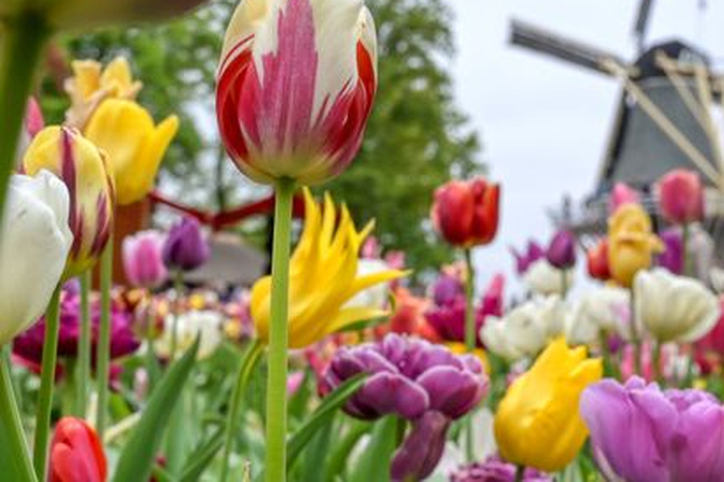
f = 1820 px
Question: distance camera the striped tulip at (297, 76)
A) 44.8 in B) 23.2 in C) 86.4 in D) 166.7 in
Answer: B)

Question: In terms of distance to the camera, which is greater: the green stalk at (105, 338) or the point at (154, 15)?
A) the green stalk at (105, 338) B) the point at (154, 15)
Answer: A)

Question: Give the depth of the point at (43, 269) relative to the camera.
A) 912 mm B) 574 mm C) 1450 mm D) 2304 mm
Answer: B)

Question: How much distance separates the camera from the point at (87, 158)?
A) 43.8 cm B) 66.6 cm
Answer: B)

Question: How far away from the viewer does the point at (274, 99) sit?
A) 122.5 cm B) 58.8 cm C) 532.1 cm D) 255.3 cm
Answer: B)

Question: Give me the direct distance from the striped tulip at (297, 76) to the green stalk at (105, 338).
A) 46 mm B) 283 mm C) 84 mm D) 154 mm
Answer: B)

